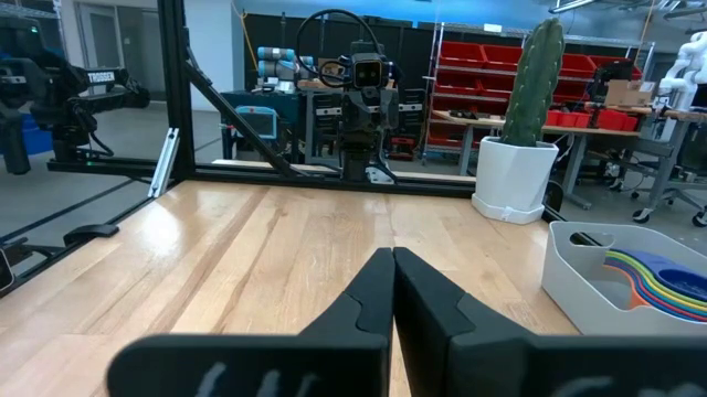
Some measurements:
Would you say point column 61, row 165 sits under 300 mm away from the camera? (Y/N)
N
Tell me the distance between the camera and point column 467, row 199. Use a full sentence.
Looking through the camera, point column 467, row 199 is about 736 mm away.
What's the spatial distance between point column 467, row 199 and point column 275, row 269? Use a full sentence.
From point column 467, row 199 to point column 275, row 269 it is 452 mm.
Figure out whether point column 604, row 246 or point column 563, row 109 is nearer the camera. Use a full sentence.
Of point column 563, row 109 and point column 604, row 246, the lower depth value goes to point column 604, row 246.
what's the real distance point column 326, row 46 to point column 563, row 109
Use a full sentence.
Measured point to point, point column 326, row 46 and point column 563, row 109 are 2202 mm apart.
